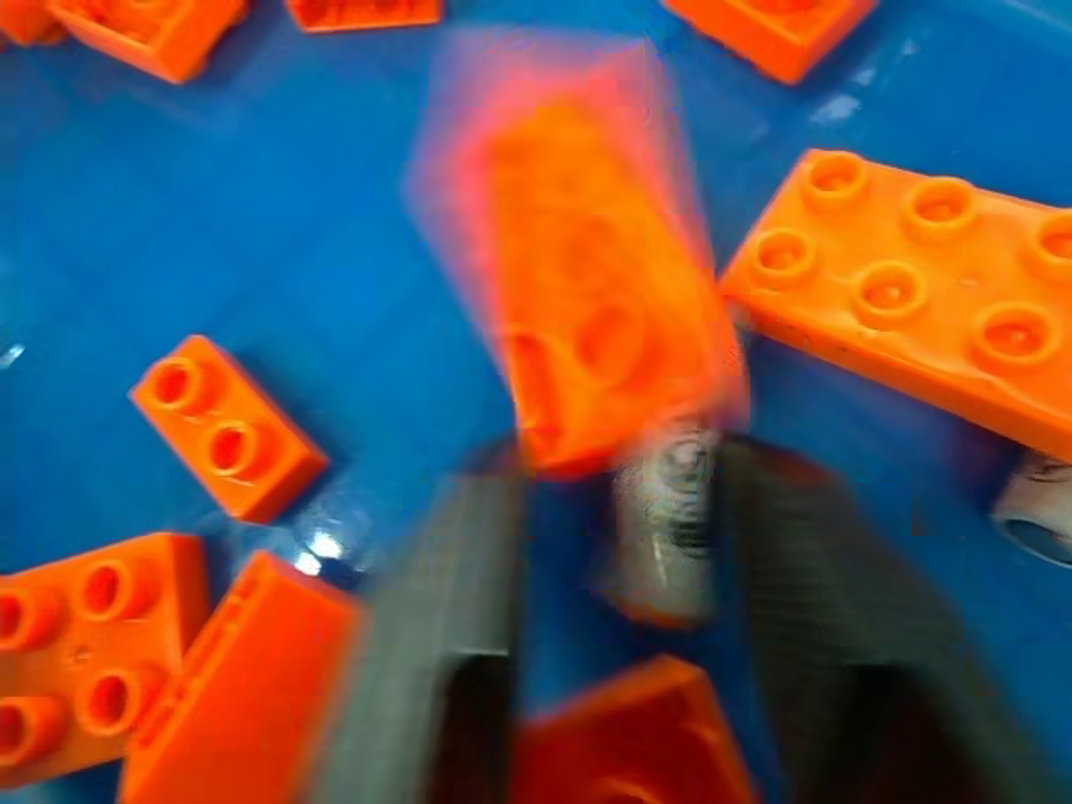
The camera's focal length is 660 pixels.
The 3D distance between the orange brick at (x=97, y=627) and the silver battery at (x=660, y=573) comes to 9 cm.
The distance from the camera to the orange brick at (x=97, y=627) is 10 cm.
